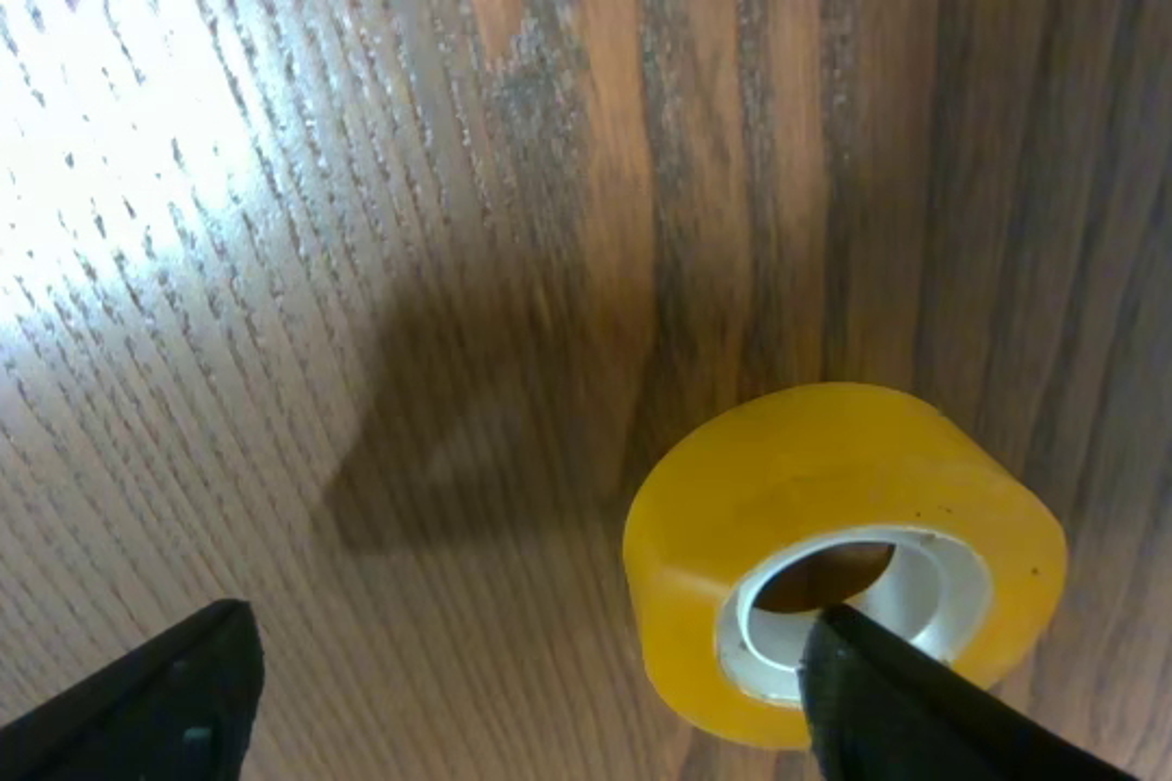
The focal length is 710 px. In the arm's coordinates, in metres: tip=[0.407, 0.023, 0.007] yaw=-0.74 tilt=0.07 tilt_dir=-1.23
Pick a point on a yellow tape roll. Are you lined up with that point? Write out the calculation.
Yellow tape roll: pixel (832, 465)
Going straight down, the gripper lands at: (513, 557)
Gap right in the image ≈ 0.038 m
Gap up in the image ≈ 0.027 m
Image right, in the arm's axes = (cos(yaw), sin(yaw)) = (cos(-0.74), sin(-0.74)) = (0.738, -0.674)
Image up, in the arm's axes = (-sin(yaw), cos(yaw)) = (0.674, 0.738)
Move = gap right × image right + gap up × image up = 0.038 × (0.738, -0.674) + 0.027 × (0.674, 0.738) = (0.046, -0.006) m
Target = tip + move = (0.407, 0.023) + (0.046, -0.006) = (0.453, 0.017) m
Distance to move = √(0.046² + (-0.006)²) = 0.046 m
Lined up (within 0.02 m)? 0.046 ≥ 0.02, so no
